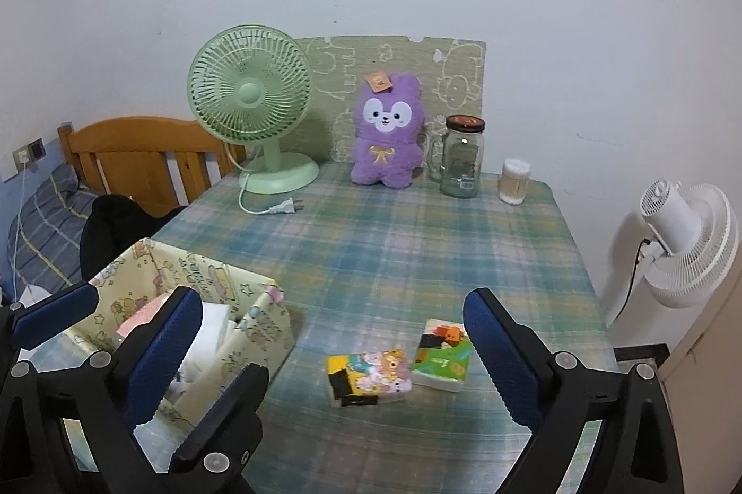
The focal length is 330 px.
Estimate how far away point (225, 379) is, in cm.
21.0
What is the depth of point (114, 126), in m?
0.89
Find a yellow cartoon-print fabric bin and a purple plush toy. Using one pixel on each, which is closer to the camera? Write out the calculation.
Yellow cartoon-print fabric bin: at (150, 268), depth ~ 34.6 cm
Purple plush toy: at (389, 117), depth ~ 58.3 cm
Comparison: 34.6 < 58.3
Answer: yellow cartoon-print fabric bin
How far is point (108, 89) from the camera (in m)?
0.85
